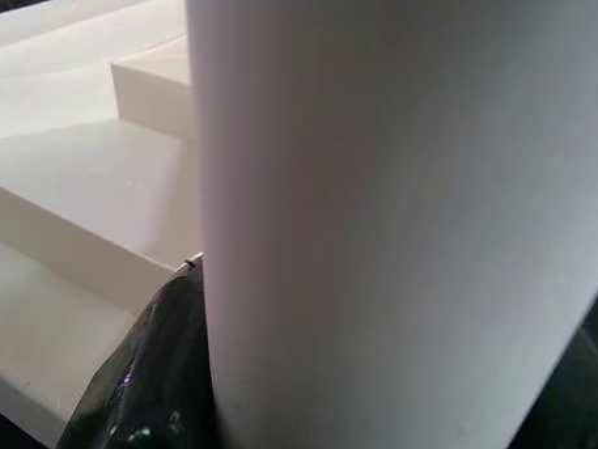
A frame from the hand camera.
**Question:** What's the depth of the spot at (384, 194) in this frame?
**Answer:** 0.054 metres

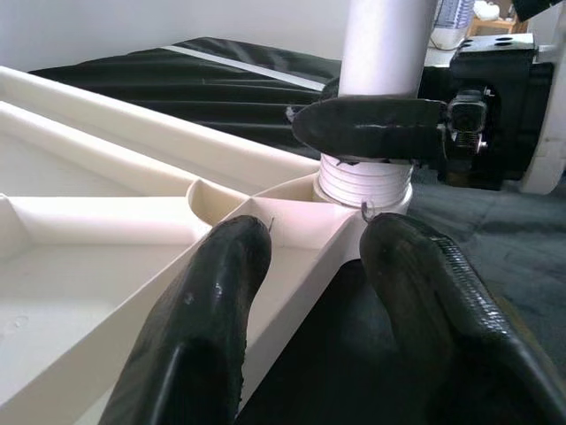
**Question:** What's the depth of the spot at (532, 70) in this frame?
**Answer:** 0.124 metres

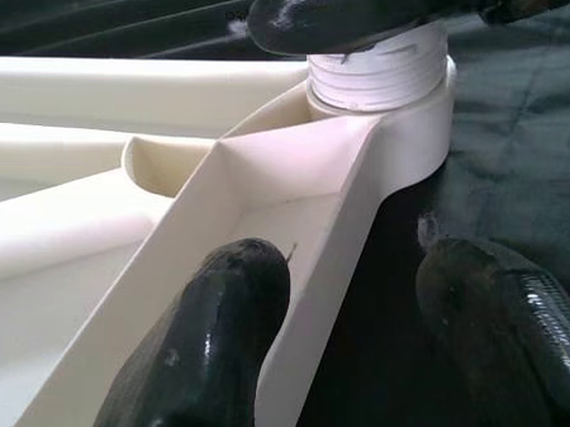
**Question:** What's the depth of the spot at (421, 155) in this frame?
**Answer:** 0.204 metres

